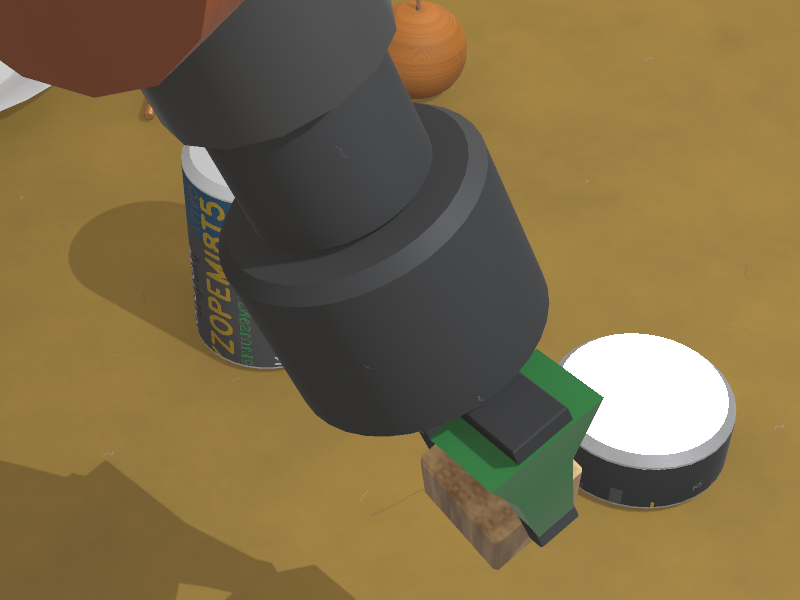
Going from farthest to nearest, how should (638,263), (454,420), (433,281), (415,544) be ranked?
(638,263)
(415,544)
(454,420)
(433,281)

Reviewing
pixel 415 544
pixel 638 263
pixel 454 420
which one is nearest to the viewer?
pixel 454 420

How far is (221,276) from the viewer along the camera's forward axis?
2.318 feet

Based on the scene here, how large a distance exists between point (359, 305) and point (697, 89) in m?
0.58

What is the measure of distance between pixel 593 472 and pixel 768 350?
142 millimetres

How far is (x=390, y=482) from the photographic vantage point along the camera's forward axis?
693mm

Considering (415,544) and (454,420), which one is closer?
(454,420)

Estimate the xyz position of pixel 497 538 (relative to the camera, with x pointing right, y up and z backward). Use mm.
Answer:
(31, -76, -487)

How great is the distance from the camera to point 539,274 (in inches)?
17.68

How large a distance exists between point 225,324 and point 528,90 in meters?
0.29

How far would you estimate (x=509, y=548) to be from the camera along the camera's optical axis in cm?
50.6

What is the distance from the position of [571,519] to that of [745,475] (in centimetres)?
23.6

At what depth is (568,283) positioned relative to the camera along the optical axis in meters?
0.80

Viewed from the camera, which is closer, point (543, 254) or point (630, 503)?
point (630, 503)

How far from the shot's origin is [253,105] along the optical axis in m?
0.37

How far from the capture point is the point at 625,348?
0.71 m

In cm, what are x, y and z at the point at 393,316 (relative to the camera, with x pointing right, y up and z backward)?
(-0.2, -0.4, -40.5)

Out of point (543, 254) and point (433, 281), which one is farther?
point (543, 254)

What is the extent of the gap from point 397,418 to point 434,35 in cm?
48.7

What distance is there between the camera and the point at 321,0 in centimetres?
35.9

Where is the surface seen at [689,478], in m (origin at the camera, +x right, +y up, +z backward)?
(0.128, -0.079, -0.672)

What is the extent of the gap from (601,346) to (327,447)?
0.14 m

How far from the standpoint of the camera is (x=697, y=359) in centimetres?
70.7
